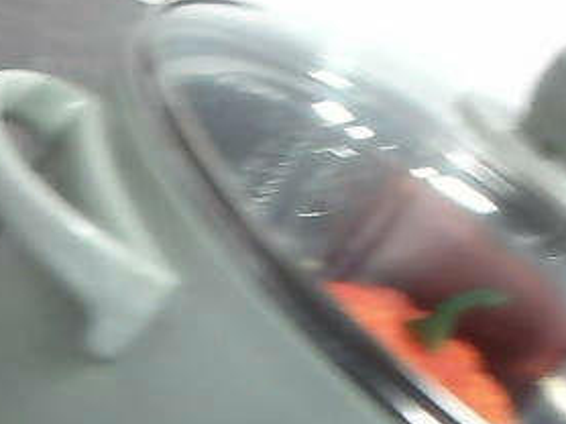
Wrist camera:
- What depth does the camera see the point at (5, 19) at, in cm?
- 57.2 centimetres
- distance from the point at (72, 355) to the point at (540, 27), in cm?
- 77.1 centimetres
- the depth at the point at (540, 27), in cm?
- 90.9 centimetres
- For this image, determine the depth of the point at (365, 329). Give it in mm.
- 190 millimetres
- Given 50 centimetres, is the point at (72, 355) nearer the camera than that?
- Yes
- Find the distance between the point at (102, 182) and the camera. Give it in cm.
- 21.6 centimetres
